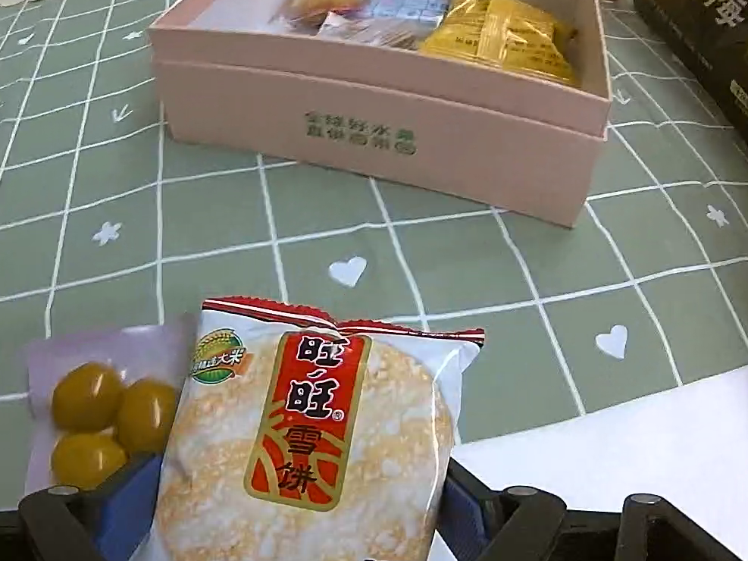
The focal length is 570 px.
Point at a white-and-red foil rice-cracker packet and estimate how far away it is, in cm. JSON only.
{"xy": [311, 461], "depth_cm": 12.4}
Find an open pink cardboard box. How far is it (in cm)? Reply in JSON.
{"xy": [382, 135], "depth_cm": 22.2}
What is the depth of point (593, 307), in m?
0.198
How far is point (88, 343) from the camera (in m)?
0.211
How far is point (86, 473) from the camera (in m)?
0.173
